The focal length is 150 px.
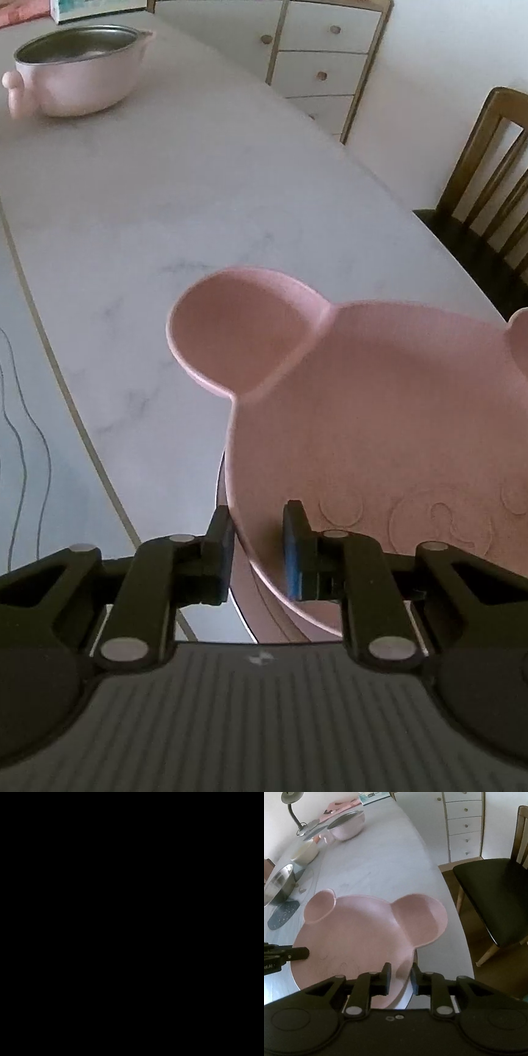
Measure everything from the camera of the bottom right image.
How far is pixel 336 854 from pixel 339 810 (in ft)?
2.045

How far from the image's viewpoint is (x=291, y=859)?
439 mm

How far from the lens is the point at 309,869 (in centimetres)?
45.6

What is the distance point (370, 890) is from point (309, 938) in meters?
0.152

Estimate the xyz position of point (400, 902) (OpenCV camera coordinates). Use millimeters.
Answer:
(5, -25, 174)

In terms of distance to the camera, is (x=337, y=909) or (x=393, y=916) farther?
(x=337, y=909)

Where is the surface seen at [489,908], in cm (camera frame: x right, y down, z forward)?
(36.8, -6.5, 52.4)

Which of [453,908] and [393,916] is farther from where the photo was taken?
[453,908]

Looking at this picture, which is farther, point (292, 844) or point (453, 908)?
point (292, 844)

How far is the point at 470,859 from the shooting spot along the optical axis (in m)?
1.150

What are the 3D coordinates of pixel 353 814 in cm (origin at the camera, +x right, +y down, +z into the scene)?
(-15.5, -40.1, 43.8)

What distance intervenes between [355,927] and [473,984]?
0.163 metres

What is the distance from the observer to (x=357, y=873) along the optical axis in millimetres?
344

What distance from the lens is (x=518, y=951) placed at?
30.70 inches

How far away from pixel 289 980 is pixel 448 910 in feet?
1.159

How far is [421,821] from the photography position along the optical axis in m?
0.828

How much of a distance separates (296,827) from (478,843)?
59.87 inches

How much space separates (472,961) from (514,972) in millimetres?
316

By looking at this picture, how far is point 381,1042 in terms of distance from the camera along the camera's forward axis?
39mm

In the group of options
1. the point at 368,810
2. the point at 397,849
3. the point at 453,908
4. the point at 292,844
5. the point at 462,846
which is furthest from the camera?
the point at 462,846

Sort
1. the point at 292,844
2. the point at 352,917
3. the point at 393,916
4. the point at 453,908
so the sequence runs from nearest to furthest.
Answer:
the point at 393,916 < the point at 352,917 < the point at 453,908 < the point at 292,844

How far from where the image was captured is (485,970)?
808mm

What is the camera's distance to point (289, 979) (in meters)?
0.266
